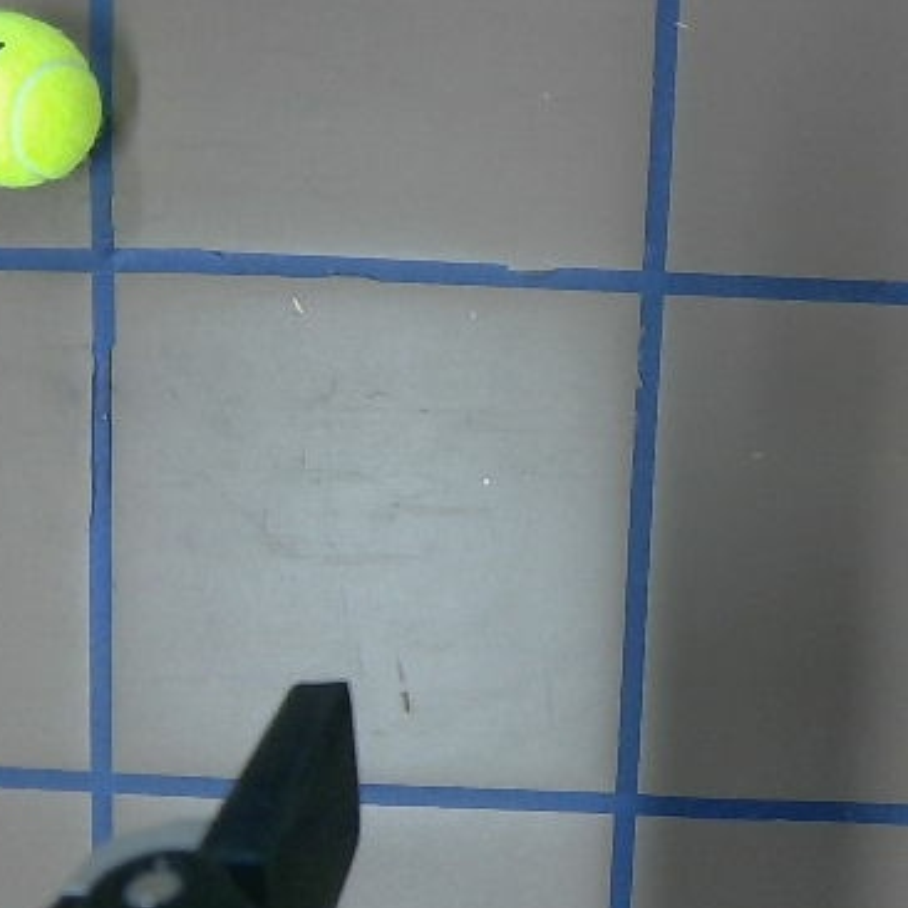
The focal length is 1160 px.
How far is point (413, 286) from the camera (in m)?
0.504
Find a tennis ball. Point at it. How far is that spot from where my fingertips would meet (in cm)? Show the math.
Where the fingertips would meet: pixel (701, 706), depth ≈ 15.9 cm
Tennis ball: pixel (11, 97), depth ≈ 44.0 cm
Forward = object depth - fingertip depth = 44.0 - 15.9 = 28.1 cm
Right of the fingertips ≈ -24.2 cm
Down from the fingertips ≈ -16.3 cm
Distance = √(forward² + right² + down²) = √(28.1² + (-24.2)² + (-16.3)²) = 40.5 cm
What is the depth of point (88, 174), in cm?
49.8
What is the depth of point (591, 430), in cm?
51.2
